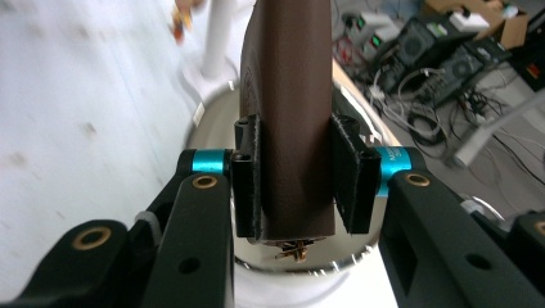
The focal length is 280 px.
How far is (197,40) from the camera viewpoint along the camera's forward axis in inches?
12.57

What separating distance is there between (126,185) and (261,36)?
16.8 centimetres

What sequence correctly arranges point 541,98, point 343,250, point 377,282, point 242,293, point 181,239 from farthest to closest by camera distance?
point 541,98 > point 377,282 > point 242,293 > point 343,250 > point 181,239

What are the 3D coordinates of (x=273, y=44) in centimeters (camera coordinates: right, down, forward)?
(0.0, -4.0, 10.2)

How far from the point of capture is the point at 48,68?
24.5 cm

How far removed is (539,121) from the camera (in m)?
1.782

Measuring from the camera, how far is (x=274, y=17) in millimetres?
102

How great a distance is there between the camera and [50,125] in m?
0.221

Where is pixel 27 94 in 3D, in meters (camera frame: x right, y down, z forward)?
(-0.201, -0.049, 0.229)

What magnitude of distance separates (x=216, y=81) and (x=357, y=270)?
0.715ft

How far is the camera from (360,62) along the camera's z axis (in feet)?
5.069

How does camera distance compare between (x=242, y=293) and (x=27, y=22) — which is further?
(x=27, y=22)

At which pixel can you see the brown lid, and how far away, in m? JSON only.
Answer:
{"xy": [289, 121], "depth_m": 0.101}

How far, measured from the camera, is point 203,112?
6.68 inches

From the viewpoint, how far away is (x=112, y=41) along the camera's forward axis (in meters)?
0.282

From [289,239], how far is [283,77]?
60 millimetres

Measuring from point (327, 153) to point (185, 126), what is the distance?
185mm

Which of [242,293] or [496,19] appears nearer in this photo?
[242,293]
